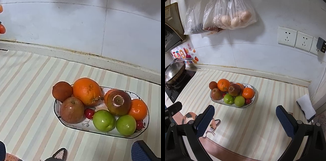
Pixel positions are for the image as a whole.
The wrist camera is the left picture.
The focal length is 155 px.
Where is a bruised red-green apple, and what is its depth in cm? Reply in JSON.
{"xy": [121, 103], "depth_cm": 34.4}
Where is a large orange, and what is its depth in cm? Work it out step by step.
Location: (87, 91)
Edges: (80, 100), (95, 81)
Size in pixels = sqrt((95 - 80)^2 + (100 - 81)^2) = 24 px
True size ≈ 6.5 cm
Distance = focal length * true size / size in pixels = 155 * 6.5 / 24 = 42.0 cm
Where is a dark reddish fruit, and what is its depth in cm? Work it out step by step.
Location: (62, 91)
Edges: (53, 96), (70, 85)
Size in pixels = sqrt((70 - 53)^2 + (96 - 85)^2) = 20 px
True size ≈ 5.5 cm
Distance = focal length * true size / size in pixels = 155 * 5.5 / 20 = 42.6 cm
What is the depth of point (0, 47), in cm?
66.1
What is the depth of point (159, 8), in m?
0.314
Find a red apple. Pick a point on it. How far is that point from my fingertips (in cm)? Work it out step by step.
Where the fingertips would meet: at (67, 136), depth ≈ 13.1 cm
Red apple: at (72, 110), depth ≈ 37.5 cm
Ahead = object depth - fingertip depth = 37.5 - 13.1 = 24.4 cm
Right of the fingertips ≈ 1.2 cm
Down from the fingertips ≈ 0.1 cm
Straight-line distance = sqrt(ahead^2 + right^2 + down^2) = sqrt(24.4^2 + 1.2^2 + 0.1^2) = 24.4 cm
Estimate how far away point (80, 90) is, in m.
0.403
